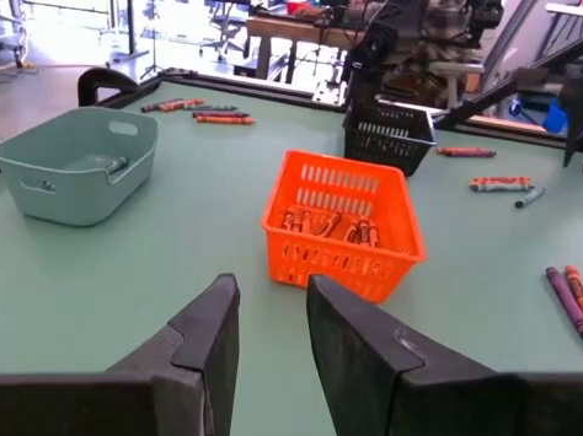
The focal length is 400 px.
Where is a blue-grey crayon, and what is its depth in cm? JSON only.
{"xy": [536, 190], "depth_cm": 52.8}
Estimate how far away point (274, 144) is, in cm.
61.7
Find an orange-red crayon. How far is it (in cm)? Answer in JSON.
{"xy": [572, 274], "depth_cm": 36.8}
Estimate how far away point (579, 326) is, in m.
0.322
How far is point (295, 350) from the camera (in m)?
0.298
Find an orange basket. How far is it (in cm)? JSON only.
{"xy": [326, 186], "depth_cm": 42.5}
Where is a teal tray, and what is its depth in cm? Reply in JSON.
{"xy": [67, 192], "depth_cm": 34.8}
